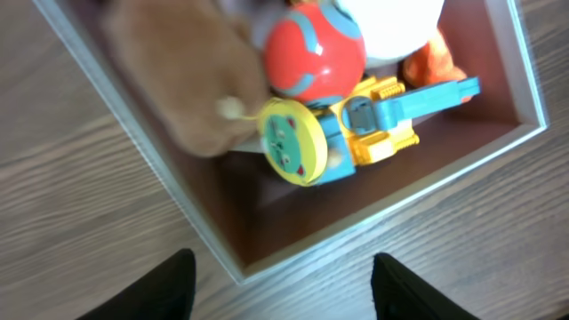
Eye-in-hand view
[request] I need the offset from my fingertips to the red ball located at 315,50 along my own left/right, up/down and forward/back axes.
[reply] right: 1.5 centimeters, up: 5.9 centimeters, forward: 8.3 centimeters
